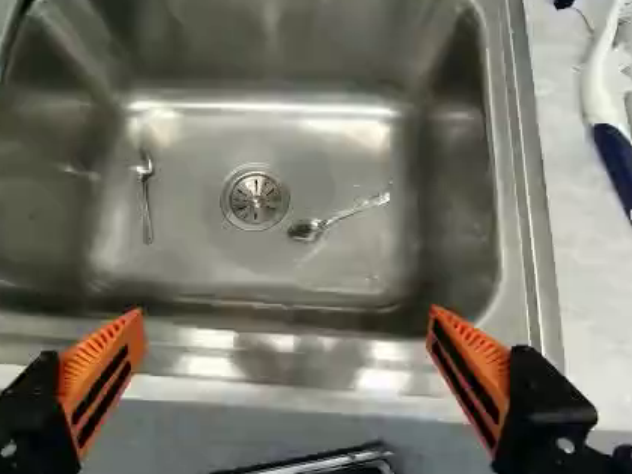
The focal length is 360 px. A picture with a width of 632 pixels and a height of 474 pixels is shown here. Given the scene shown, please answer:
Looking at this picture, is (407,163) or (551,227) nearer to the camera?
(551,227)

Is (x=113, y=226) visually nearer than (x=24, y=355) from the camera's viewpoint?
No

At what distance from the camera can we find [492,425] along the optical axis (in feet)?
0.431

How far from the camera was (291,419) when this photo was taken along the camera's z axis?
1116 mm

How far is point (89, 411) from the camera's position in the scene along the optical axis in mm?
126

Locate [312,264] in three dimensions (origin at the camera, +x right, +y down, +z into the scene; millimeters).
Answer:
(-7, 42, 564)

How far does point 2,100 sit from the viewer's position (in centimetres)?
37.1

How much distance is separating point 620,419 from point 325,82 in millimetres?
533

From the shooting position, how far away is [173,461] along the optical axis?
1.064m

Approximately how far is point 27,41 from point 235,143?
0.299 m

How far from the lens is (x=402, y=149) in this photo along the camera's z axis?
583 mm

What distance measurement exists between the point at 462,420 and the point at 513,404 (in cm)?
23.5

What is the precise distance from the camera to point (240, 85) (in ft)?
1.895

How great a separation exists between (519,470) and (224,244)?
1.640ft

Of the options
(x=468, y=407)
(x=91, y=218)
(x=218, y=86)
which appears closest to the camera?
(x=468, y=407)

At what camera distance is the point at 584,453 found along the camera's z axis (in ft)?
0.366

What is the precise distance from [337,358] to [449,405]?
10.2 cm

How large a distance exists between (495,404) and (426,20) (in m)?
0.469

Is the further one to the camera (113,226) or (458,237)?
(113,226)

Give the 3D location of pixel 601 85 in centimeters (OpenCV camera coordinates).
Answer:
(27.5, -14.7, 36.9)

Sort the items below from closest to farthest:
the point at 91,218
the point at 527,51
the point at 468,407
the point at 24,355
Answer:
the point at 468,407 → the point at 24,355 → the point at 527,51 → the point at 91,218

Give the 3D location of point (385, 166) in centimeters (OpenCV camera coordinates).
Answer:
(11.1, -11.4, 59.3)

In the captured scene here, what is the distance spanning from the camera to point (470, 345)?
0.151m
